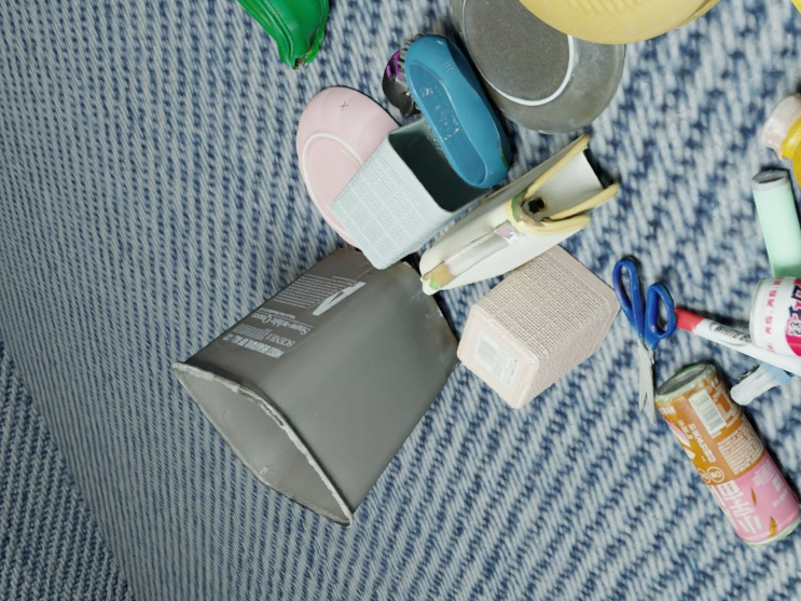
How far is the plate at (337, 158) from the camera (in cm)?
102.1
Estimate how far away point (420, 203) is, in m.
0.855
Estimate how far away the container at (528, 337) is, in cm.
86.9
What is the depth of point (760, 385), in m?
0.768
